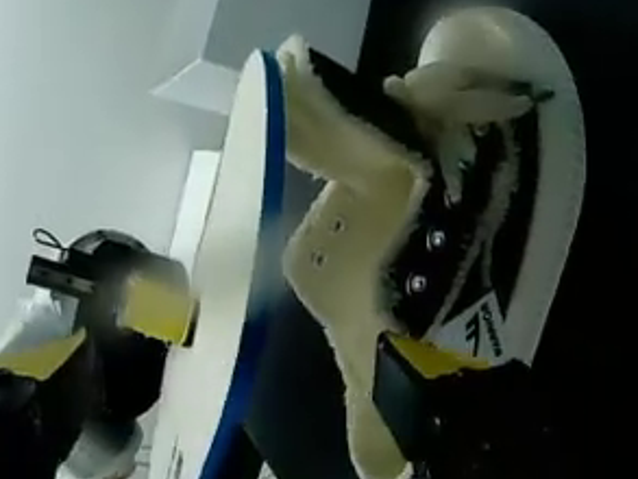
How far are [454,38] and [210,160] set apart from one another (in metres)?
1.183

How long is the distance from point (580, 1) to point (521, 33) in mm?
53

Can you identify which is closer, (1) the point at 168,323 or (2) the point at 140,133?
(1) the point at 168,323

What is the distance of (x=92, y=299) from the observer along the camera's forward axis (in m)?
0.243

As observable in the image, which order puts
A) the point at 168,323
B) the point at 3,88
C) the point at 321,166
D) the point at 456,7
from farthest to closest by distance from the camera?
the point at 3,88 > the point at 456,7 > the point at 321,166 > the point at 168,323

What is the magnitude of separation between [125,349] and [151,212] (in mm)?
1326

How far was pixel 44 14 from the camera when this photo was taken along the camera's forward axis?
1190 millimetres

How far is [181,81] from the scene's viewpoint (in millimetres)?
444

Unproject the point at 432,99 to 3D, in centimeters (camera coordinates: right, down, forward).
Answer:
(4.8, -5.6, 18.0)

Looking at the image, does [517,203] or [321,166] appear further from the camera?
[321,166]

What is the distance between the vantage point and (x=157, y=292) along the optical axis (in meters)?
0.176

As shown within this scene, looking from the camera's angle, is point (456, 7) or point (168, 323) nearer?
point (168, 323)

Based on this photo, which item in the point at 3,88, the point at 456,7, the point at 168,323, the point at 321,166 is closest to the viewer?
the point at 168,323

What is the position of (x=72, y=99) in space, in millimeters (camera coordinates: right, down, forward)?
(-802, -453, 1299)

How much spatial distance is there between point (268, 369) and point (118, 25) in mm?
1366

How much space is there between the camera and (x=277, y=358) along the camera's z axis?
43.9 cm

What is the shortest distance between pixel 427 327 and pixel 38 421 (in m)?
0.138

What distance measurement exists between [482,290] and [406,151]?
0.221ft

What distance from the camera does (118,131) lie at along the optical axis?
1.391 m

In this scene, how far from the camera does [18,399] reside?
0.219 feet

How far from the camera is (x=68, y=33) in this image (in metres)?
1.246

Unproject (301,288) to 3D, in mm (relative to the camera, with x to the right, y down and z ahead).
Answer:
(-8, 24, 225)

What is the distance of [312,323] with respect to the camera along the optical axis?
39.6 centimetres
